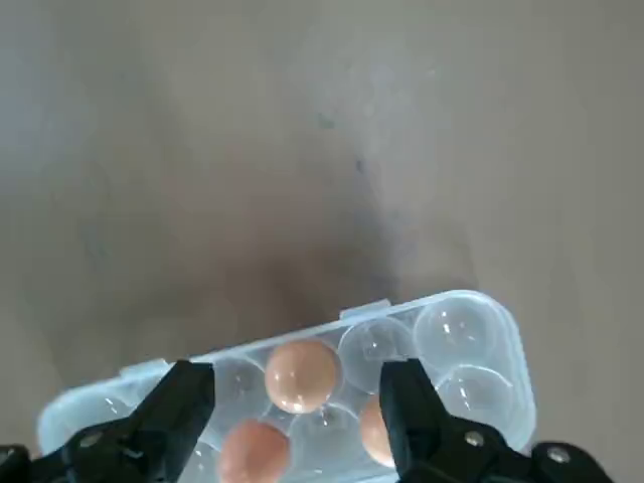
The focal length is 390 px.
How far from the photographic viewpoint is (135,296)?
0.272m

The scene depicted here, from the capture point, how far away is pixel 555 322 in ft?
0.847

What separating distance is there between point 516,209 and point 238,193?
18.0 cm

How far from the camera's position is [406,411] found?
103 mm

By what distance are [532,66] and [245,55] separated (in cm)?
17.6

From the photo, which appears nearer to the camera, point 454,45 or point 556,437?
point 454,45

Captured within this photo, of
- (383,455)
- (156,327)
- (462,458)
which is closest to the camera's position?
(462,458)

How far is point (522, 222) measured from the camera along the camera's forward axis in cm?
24.9

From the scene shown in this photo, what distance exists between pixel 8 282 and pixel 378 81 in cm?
29.1

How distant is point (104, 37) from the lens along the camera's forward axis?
244mm

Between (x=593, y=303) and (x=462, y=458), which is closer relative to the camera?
(x=462, y=458)

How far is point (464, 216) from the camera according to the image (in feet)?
0.821

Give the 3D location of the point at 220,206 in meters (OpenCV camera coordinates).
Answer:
(-0.069, -0.026, 0.258)

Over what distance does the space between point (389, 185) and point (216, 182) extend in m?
0.113

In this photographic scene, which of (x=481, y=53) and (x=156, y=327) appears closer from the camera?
(x=481, y=53)

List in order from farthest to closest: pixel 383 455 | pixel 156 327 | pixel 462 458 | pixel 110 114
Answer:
pixel 156 327
pixel 110 114
pixel 383 455
pixel 462 458

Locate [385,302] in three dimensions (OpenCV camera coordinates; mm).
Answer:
(36, 33, 228)

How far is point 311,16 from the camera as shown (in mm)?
236

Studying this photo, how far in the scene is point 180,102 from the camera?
24.8 centimetres

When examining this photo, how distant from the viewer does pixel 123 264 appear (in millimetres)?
268

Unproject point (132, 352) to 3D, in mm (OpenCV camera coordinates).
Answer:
(-139, 77, 279)

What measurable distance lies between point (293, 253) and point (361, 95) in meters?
0.110

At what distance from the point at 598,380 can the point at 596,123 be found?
0.171 metres
